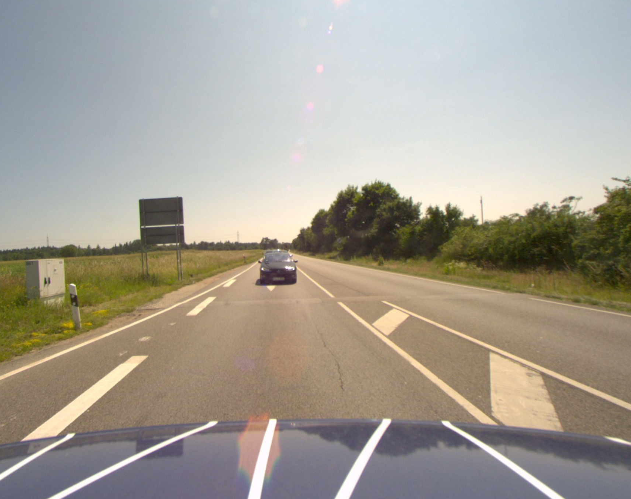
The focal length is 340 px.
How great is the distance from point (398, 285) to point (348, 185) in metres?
40.4

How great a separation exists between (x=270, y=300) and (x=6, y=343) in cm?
669

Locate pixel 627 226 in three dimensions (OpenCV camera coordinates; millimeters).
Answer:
(11576, -848, 14291)

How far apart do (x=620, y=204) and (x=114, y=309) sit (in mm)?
17916

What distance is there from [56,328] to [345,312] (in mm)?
6959

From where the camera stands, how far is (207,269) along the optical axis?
26.4 metres

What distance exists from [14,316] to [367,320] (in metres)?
8.41

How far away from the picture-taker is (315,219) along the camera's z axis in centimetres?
7602

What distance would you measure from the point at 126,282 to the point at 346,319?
35.2 feet

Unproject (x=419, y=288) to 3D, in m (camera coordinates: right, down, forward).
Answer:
(3.92, 1.50, 13.71)

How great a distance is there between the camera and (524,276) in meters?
17.3

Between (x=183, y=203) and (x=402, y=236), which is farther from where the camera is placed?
(x=402, y=236)

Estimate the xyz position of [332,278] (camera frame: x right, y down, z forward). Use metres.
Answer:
(0.79, 1.52, 18.29)

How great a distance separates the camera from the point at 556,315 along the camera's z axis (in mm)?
8447

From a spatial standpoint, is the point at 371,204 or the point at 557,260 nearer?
the point at 557,260

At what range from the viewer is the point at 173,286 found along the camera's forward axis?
1476 centimetres

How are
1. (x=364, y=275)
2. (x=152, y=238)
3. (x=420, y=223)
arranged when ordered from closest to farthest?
(x=152, y=238) → (x=364, y=275) → (x=420, y=223)

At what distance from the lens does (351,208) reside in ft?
170

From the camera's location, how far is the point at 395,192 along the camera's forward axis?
148 feet

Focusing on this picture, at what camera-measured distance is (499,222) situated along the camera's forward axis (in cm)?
2079

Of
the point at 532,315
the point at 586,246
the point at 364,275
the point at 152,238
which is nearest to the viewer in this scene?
the point at 532,315

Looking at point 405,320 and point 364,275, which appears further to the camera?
point 364,275

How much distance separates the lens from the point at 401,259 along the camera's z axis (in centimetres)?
3263
